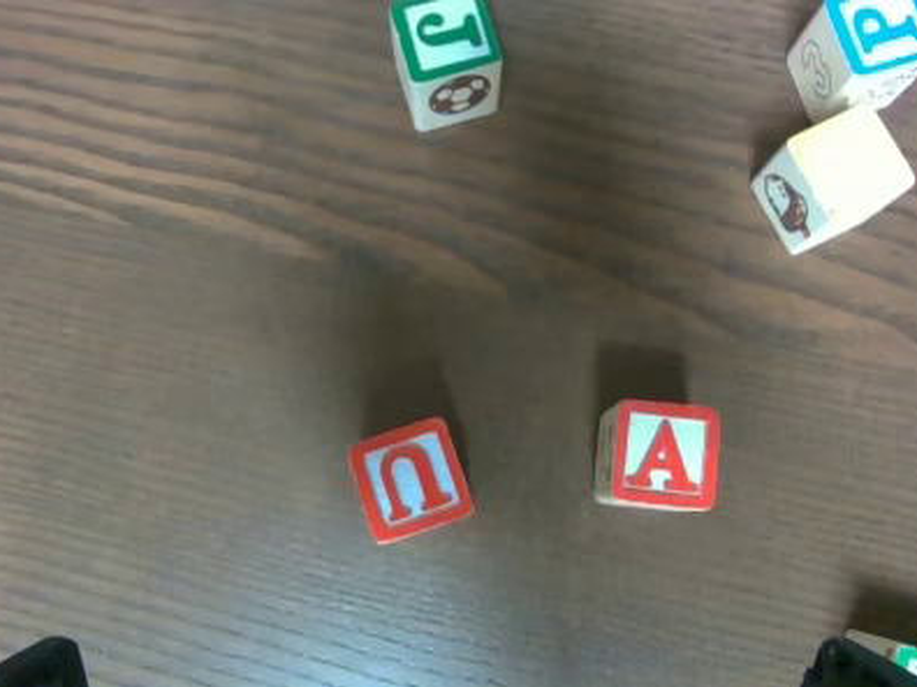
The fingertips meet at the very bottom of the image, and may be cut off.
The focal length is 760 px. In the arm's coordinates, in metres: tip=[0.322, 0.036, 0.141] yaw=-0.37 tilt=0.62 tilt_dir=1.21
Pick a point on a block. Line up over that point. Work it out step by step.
Block: pixel (404, 461)
Where the gripper would land: (437, 597)
Error right in the picture ≈ -0.009 m
Error up in the picture ≈ 0.040 m
Picture right, in the arm's axes = (cos(yaw), sin(yaw)) = (cos(-0.37), sin(-0.37)) = (0.932, -0.362)
Picture up, in the arm's axes = (-sin(yaw), cos(yaw)) = (0.362, 0.932)
Move = error right * picture right + error up * picture up = -0.009 * (0.932, -0.362) + 0.040 * (0.362, 0.932) = (0.006, 0.041) m
New position = tip + move = (0.322, 0.036) + (0.006, 0.041) = (0.328, 0.077) m
Length of the move = sqrt(0.006^2 + 0.041^2) = 0.041 m
Lined up before the move (within 0.02 m)? 0.041 >= 0.02, so no
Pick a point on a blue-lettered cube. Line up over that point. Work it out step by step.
Blue-lettered cube: pixel (867, 45)
Where the gripper would land: (437, 597)
Error right in the picture ≈ 0.133 m
Error up in the picture ≈ 0.173 m
Picture right, in the arm's axes = (cos(yaw), sin(yaw)) = (cos(-0.37), sin(-0.37)) = (0.932, -0.362)
Picture up, in the arm's axes = (-sin(yaw), cos(yaw)) = (0.362, 0.932)
Move = error right * picture right + error up * picture up = 0.133 * (0.932, -0.362) + 0.173 * (0.362, 0.932) = (0.187, 0.113) m
New position = tip + move = (0.322, 0.036) + (0.187, 0.113) = (0.509, 0.149) m
Length of the move = sqrt(0.187^2 + 0.113^2) = 0.218 m
Lined up before the move (within 0.02 m)? 0.218 >= 0.02, so no
